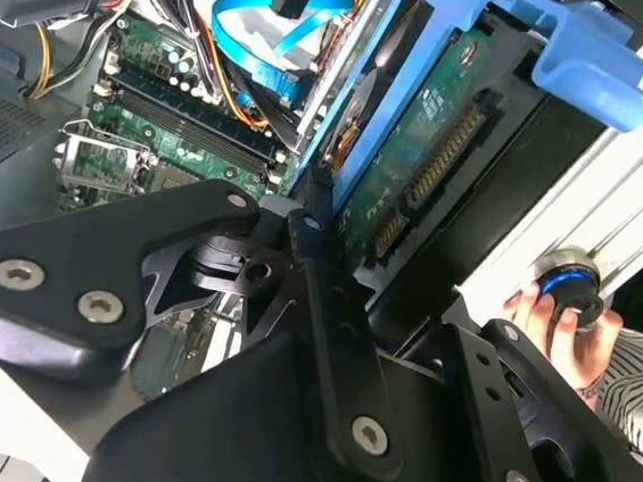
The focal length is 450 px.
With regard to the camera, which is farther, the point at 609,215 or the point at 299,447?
the point at 609,215

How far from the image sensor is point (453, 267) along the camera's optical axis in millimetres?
115

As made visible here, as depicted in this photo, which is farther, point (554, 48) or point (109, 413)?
point (554, 48)

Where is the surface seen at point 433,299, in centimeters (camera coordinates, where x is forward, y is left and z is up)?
(11.9, -2.9, -1.5)

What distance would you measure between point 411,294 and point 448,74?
0.184ft

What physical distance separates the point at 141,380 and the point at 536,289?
0.379m

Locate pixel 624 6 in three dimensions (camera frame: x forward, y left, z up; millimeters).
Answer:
(176, -121, 94)

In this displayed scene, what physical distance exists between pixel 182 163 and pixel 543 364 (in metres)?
0.349

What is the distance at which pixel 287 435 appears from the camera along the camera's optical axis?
0.216 feet

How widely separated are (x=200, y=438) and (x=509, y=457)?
0.158ft

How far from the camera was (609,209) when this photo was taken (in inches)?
16.69

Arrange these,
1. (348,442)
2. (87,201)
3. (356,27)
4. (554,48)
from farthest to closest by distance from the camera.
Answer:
(87,201) → (356,27) → (554,48) → (348,442)

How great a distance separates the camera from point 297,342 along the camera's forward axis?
0.082 metres

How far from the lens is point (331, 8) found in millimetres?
244

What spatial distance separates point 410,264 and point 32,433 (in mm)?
85

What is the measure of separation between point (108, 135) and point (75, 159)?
3.7 cm

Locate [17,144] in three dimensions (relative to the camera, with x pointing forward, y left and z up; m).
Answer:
(0.310, 0.210, 0.066)

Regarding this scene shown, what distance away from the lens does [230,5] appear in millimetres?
225

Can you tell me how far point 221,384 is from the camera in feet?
0.224

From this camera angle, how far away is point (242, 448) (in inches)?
2.41

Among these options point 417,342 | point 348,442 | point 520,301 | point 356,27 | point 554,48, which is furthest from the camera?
point 520,301

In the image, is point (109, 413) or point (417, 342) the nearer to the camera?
point (109, 413)

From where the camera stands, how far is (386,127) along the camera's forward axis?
12.6 cm
